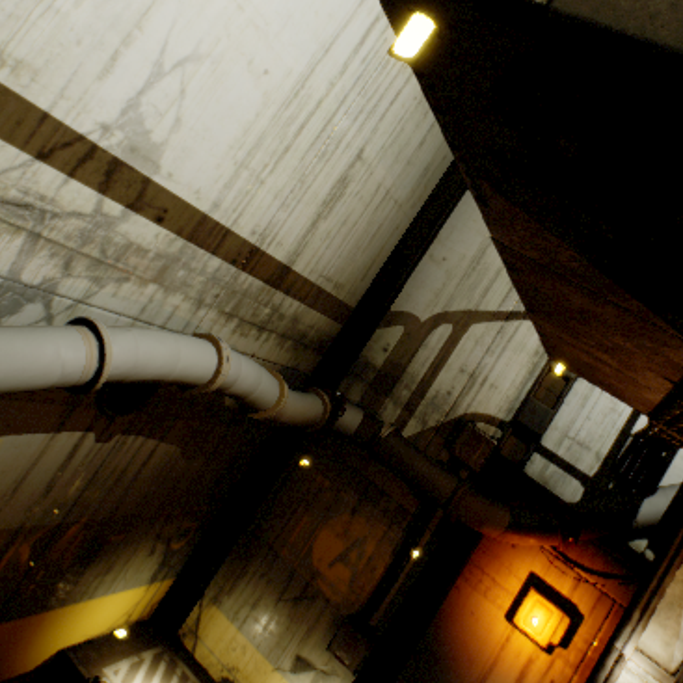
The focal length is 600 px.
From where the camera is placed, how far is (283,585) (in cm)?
1061

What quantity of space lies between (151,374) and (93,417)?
202 cm

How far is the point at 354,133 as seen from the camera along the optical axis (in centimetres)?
798

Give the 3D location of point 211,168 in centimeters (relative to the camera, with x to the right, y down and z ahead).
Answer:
(-139, -191, 651)

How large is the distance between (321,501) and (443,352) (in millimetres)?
3251

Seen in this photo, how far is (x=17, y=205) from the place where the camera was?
5243mm

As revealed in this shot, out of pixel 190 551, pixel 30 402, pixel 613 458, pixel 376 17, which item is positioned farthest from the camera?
pixel 190 551

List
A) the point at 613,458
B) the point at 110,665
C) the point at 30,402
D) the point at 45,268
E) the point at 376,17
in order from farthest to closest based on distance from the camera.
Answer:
the point at 110,665
the point at 613,458
the point at 376,17
the point at 30,402
the point at 45,268

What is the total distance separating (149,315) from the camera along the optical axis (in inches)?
280

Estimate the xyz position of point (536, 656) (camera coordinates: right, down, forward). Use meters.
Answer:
(2.85, 4.43, 8.86)

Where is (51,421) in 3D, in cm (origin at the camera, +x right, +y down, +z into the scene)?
(-302, 78, 695)

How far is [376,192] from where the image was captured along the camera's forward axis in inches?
364

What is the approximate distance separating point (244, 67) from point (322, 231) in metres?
3.04

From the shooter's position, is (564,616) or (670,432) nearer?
(670,432)

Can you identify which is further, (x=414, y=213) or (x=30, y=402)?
(x=414, y=213)

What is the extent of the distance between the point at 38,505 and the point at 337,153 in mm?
5512

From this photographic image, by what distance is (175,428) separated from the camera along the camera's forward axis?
874 cm

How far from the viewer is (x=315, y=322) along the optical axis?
33.0 ft

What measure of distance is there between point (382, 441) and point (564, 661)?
396 centimetres

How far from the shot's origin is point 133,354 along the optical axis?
550 centimetres

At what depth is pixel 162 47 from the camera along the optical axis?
5292 mm

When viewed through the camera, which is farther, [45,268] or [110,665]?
[110,665]

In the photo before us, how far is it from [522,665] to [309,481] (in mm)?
4263
